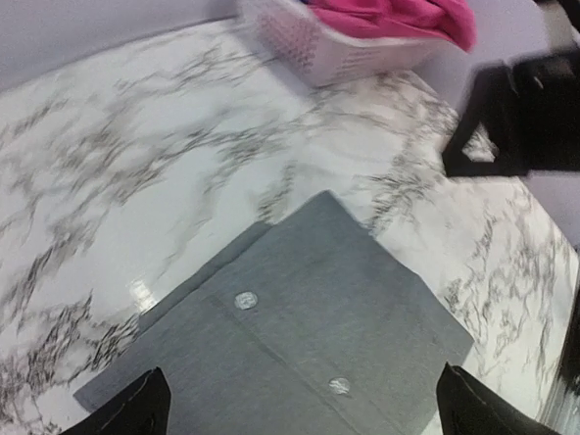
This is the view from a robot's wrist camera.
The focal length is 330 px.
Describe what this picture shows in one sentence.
A piece of grey fabric lies on a white marble-patterned surface, with a pale basket holding bright pink material behind it and black gripper parts at the edges.
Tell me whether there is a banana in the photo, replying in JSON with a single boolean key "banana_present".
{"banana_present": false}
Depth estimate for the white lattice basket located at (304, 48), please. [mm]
364 millimetres
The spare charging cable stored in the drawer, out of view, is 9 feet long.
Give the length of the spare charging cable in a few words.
9 feet
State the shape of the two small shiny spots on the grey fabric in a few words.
Roughly round
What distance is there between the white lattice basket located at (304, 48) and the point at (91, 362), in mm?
387 millimetres
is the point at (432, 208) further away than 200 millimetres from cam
yes
